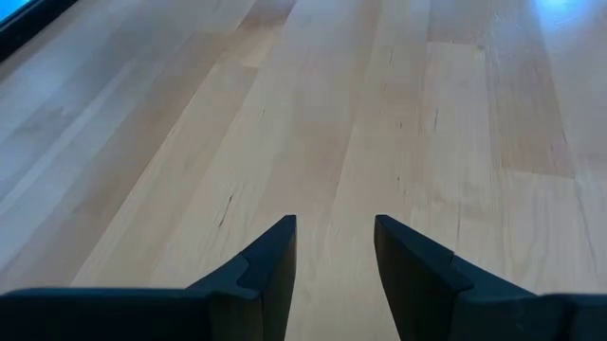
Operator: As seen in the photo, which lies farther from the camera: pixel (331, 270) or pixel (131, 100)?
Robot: I'd go with pixel (131, 100).
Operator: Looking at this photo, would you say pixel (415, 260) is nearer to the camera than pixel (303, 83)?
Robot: Yes.
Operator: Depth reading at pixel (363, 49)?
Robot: Approximately 272 millimeters.
